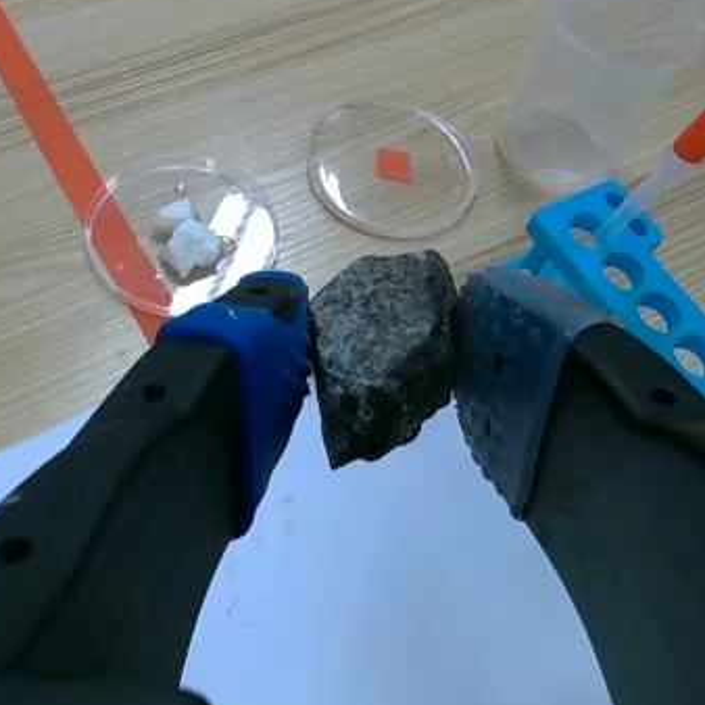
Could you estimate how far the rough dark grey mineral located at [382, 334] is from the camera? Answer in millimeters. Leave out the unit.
141
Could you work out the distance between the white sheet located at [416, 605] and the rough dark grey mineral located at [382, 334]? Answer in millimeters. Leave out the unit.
215
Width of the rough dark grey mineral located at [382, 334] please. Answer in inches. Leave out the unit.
1.0
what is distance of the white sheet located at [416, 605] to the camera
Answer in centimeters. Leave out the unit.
32.3
